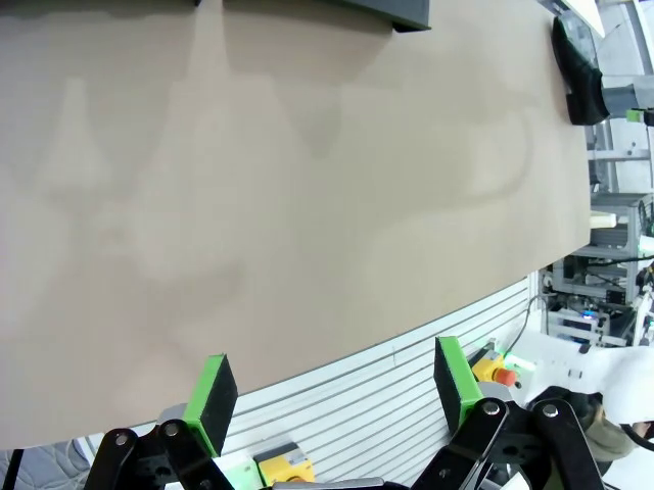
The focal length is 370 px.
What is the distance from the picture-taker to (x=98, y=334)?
0.27 meters

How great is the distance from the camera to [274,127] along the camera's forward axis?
1.117ft

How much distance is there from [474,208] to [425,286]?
144 mm

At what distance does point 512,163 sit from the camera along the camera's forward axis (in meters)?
0.56

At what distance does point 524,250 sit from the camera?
0.60m

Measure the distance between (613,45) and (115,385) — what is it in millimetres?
4312

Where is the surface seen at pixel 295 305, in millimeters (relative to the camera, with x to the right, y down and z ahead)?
(-32, 55, 371)

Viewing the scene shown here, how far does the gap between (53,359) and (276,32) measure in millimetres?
375

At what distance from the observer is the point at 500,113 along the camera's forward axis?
0.53 metres

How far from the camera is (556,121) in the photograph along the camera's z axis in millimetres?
654

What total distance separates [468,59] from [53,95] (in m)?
0.54

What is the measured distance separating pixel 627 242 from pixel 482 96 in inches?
80.83

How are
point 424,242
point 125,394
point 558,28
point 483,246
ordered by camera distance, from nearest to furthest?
1. point 125,394
2. point 424,242
3. point 483,246
4. point 558,28

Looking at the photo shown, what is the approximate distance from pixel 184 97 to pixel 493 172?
45.0cm

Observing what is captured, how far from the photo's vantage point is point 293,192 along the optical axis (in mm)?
358

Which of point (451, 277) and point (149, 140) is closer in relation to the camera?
point (149, 140)

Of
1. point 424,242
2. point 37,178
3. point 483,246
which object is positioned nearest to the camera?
point 37,178

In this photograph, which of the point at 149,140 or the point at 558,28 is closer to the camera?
the point at 149,140

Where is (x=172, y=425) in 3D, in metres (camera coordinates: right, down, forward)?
(-0.048, 0.054, 0.099)

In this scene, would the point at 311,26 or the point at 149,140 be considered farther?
the point at 311,26

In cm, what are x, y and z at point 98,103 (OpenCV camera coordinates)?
(-19.2, -12.4, 25.3)

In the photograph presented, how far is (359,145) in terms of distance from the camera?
1.290 feet

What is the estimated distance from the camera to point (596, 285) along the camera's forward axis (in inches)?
88.04
